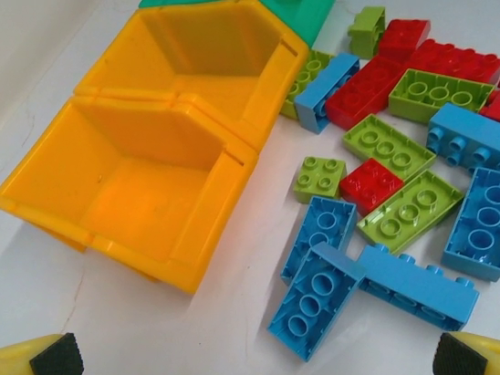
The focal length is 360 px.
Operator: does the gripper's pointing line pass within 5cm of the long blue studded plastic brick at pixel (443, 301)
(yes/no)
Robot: no
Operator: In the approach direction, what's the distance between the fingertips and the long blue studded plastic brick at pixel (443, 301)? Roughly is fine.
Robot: 8cm
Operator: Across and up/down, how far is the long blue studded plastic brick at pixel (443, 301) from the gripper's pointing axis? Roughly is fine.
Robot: right: 10cm and down: 5cm
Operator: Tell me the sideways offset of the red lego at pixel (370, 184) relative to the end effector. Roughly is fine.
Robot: right: 8cm
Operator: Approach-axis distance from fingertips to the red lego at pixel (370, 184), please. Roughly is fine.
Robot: 17cm
